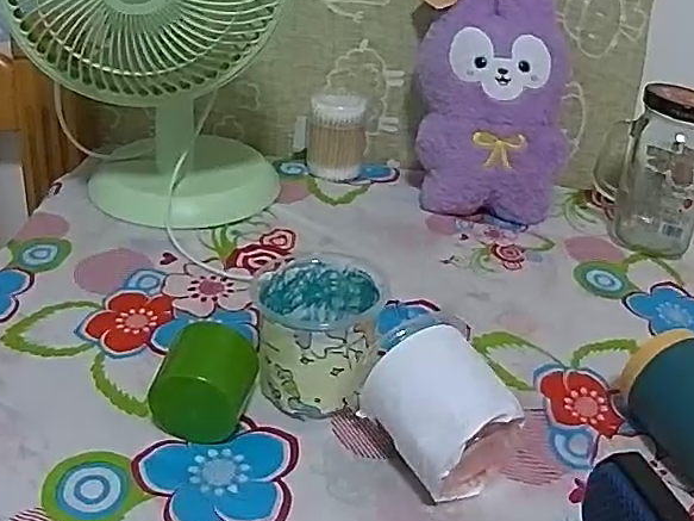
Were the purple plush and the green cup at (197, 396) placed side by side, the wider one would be the purple plush.
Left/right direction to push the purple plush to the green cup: left.
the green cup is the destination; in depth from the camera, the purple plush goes closer
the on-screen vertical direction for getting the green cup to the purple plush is up
